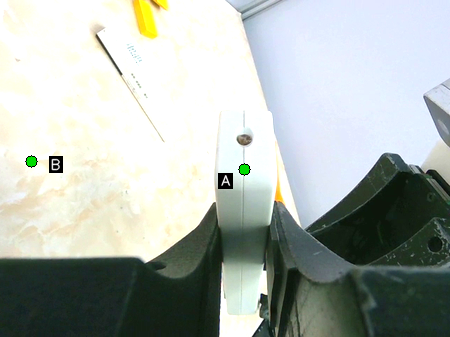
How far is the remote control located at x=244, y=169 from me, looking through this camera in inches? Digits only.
3.8
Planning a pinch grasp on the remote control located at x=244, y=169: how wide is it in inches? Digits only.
0.8
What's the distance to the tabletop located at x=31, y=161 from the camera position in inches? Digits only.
9.9
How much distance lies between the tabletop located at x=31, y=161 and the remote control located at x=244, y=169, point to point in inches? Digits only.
9.4
